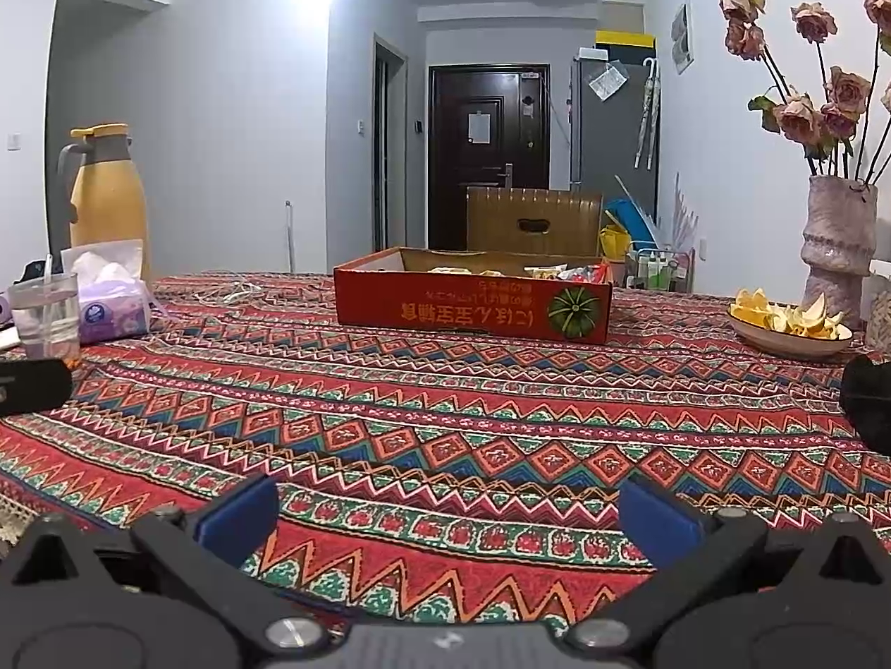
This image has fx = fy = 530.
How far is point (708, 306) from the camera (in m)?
0.786
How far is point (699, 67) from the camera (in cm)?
183.5
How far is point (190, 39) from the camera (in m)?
2.790
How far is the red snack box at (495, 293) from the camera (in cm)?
62.2
